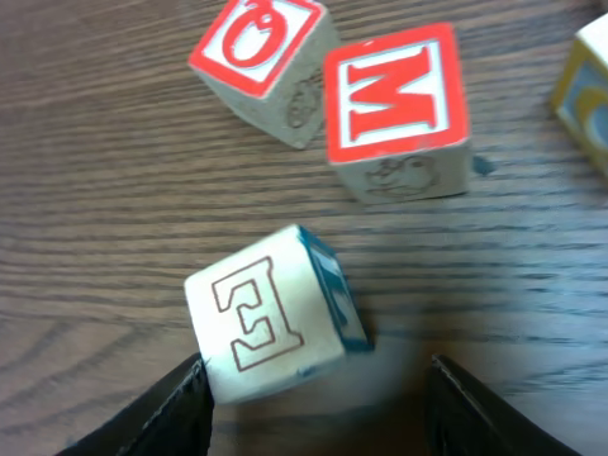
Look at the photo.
<question>Give the depth of the whitish block located at x=271, y=303 relative to the camera.</question>
<answer>87 millimeters.</answer>
<question>dist the whitish block located at x=271, y=303 to the pale block located at x=398, y=128?</question>
<answer>46 millimeters.</answer>
<question>What width must the gripper clear to close on the pale block located at x=398, y=128?</question>
<answer>30 millimeters.</answer>
<question>Could you estimate how far the pale block located at x=398, y=128 is from the camera?</question>
<answer>88 millimeters.</answer>
